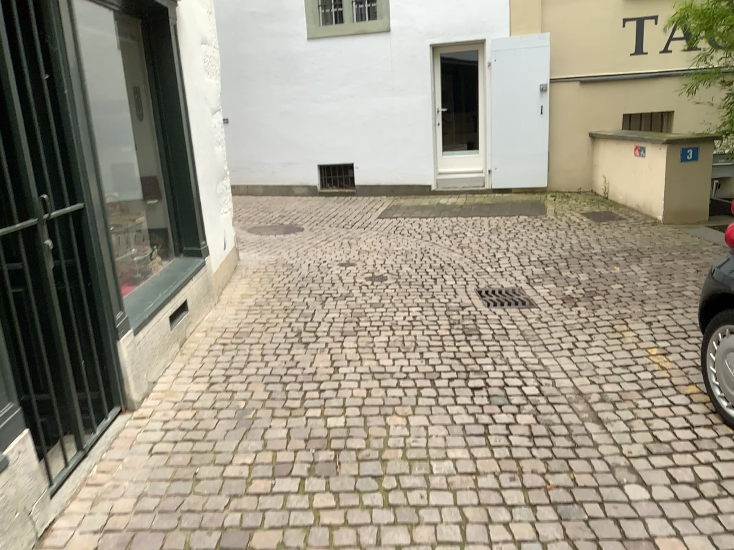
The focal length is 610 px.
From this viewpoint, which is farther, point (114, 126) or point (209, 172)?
point (209, 172)

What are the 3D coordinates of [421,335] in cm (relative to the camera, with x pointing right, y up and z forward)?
(41, -40, 410)

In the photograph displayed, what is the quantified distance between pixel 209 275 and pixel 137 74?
5.08 feet

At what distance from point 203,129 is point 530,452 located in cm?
341

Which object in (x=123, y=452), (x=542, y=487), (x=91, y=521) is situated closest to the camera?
(x=91, y=521)

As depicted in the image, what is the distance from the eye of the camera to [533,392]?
10.6 feet

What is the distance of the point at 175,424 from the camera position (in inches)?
117

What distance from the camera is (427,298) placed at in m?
4.90

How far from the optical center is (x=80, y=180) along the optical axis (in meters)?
2.83

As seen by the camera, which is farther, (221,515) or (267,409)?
(267,409)

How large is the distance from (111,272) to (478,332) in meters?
2.33

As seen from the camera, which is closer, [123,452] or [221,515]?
[221,515]

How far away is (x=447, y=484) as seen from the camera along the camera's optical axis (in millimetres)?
2445

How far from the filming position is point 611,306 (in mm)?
4488

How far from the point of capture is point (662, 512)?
2.25 meters

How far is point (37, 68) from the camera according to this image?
8.41 feet

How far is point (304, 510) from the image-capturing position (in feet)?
7.58

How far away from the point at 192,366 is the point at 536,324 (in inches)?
90.9

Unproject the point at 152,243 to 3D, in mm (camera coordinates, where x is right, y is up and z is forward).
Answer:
(-1601, 244, 4695)

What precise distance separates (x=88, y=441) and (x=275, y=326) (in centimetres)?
174

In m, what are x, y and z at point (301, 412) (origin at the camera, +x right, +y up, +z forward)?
(-0.30, -0.69, 3.07)

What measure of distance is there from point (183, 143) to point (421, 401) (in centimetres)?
269

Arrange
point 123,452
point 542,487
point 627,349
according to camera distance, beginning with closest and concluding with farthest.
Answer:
point 542,487
point 123,452
point 627,349
